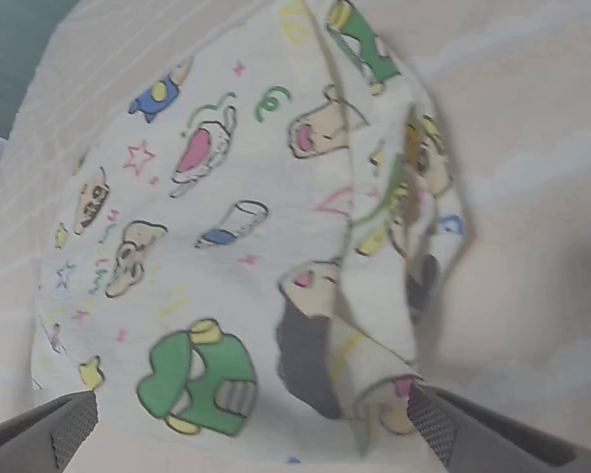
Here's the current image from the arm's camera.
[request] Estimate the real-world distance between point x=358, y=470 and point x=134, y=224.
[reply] 171 millimeters
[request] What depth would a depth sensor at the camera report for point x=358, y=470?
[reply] 118 millimeters
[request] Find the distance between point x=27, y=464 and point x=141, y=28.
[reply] 520 millimeters
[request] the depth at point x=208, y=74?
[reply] 178 millimeters
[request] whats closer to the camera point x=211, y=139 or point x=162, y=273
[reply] point x=162, y=273
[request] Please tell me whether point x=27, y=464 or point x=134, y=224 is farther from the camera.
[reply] point x=134, y=224
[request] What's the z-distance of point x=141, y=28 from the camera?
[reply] 393 millimeters
